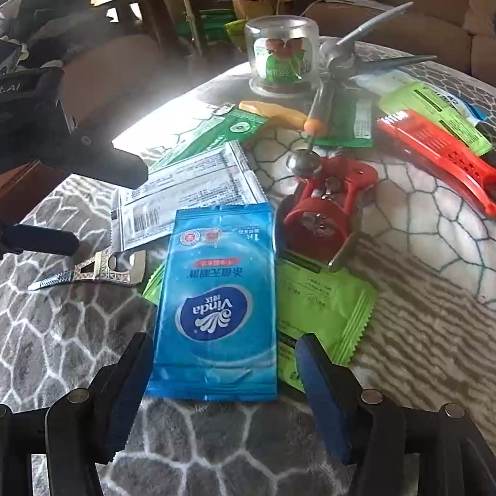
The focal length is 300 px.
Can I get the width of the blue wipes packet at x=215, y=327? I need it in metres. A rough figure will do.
Approximately 0.06 m.
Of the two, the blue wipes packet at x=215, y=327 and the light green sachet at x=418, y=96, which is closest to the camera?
Should be the blue wipes packet.
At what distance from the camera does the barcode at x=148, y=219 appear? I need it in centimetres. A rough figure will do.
Roughly 21 cm from the viewpoint.
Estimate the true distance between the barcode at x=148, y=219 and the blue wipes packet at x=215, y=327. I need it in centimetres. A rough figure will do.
I'd say 10 cm.
